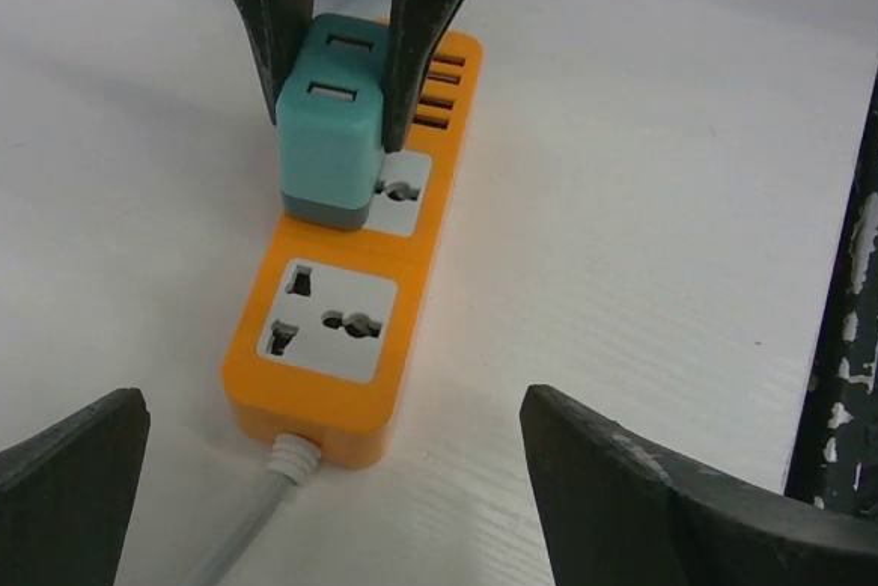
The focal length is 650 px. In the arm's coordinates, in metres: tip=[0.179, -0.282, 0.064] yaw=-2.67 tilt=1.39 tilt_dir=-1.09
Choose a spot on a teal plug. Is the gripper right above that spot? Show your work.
Teal plug: pixel (330, 100)
Going straight down, the gripper lands at: (343, 442)
Offset right in the image ~ 0.001 m
Offset up in the image ~ 0.072 m
Image right, in the arm's axes = (cos(yaw), sin(yaw)) = (cos(-2.67), sin(-2.67)) = (-0.891, -0.454)
Image up, in the arm's axes = (-sin(yaw), cos(yaw)) = (0.454, -0.891)
Move = offset right * image right + offset up * image up = 0.001 * (-0.891, -0.454) + 0.072 * (0.454, -0.891) = (0.032, -0.065) m
Goal = tip + move = (0.179, -0.282) + (0.032, -0.065) = (0.211, -0.347) m
Distance to move = sqrt(0.032**2 + (-0.065)**2) = 0.072 m
Lined up (within 0.02 m)? 0.072 >= 0.02, so no
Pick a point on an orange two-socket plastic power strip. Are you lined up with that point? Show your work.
Orange two-socket plastic power strip: pixel (291, 399)
Going straight down, the gripper lands at: (343, 442)
Offset right in the image ~ -0.013 m
Offset up in the image ~ 0.010 m
Image right, in the arm's axes = (cos(yaw), sin(yaw)) = (cos(-2.67), sin(-2.67)) = (-0.891, -0.454)
Image up, in the arm's axes = (-sin(yaw), cos(yaw)) = (0.454, -0.891)
Move = offset right * image right + offset up * image up = -0.013 * (-0.891, -0.454) + 0.010 * (0.454, -0.891) = (0.016, -0.003) m
Goal = tip + move = (0.179, -0.282) + (0.016, -0.003) = (0.195, -0.285) m
Distance to move = sqrt(0.016**2 + (-0.003)**2) = 0.016 m
Lined up (within 0.02 m)? 0.016 < 0.02, so yes
